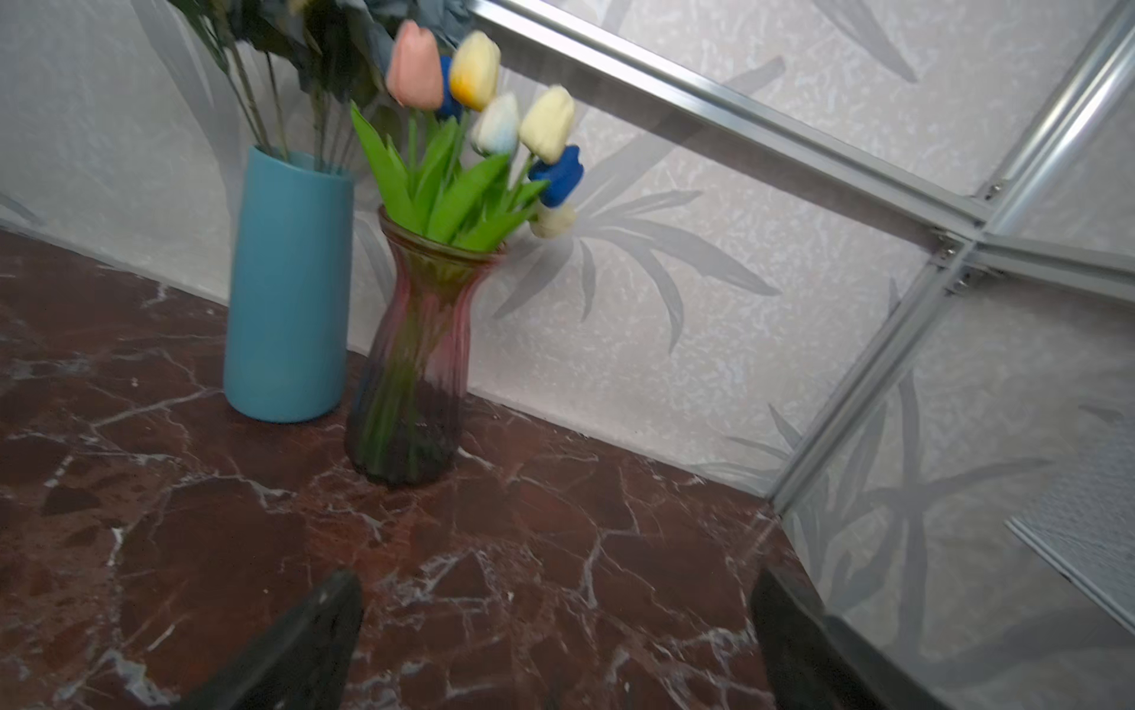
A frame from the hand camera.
the yellow tulip at (545, 126), width
Report lengths in mm. Roughly is fine. Write numbers in words.
Thirty-one millimetres
